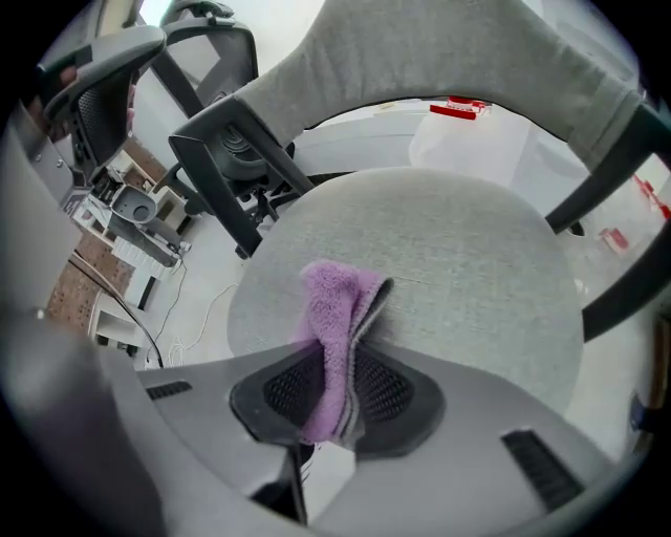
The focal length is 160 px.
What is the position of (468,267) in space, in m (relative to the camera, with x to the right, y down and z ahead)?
(0.119, 0.003, 0.122)

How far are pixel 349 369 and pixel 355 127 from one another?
896 millimetres

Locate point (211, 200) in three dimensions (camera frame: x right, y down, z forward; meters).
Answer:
(-0.174, -0.086, 0.172)

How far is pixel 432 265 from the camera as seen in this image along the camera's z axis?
134mm

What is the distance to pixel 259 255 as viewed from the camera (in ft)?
0.709

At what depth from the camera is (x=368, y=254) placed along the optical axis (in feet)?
0.527

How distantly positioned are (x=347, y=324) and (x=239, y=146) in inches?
28.49

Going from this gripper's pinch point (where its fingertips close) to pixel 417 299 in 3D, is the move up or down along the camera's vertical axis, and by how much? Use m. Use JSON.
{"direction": "up", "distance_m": 0.023}

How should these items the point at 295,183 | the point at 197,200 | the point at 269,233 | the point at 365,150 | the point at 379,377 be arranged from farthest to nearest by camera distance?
1. the point at 365,150
2. the point at 197,200
3. the point at 295,183
4. the point at 269,233
5. the point at 379,377

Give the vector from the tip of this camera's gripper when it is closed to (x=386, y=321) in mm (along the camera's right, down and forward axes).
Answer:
(49, -2, 26)

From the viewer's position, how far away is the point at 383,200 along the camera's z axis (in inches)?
7.65

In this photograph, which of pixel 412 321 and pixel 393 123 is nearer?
pixel 412 321

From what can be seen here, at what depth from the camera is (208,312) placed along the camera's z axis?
79.9 cm

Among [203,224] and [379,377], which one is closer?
[379,377]

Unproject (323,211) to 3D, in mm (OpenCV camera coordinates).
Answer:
(-23, -75, 217)

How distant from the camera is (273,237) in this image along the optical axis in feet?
0.735

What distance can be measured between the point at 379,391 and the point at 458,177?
276mm

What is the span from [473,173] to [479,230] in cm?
34.6

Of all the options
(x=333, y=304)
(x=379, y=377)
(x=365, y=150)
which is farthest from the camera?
(x=365, y=150)

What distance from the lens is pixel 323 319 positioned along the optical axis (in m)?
0.098

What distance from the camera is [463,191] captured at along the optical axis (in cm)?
16.7

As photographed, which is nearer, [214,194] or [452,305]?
[452,305]

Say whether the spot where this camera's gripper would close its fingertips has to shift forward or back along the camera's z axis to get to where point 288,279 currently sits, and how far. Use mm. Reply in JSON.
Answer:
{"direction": "forward", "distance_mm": 71}

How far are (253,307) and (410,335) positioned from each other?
0.572 ft

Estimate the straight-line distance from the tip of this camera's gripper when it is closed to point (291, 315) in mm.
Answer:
64

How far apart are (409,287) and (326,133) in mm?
902

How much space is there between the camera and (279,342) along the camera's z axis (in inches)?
5.73
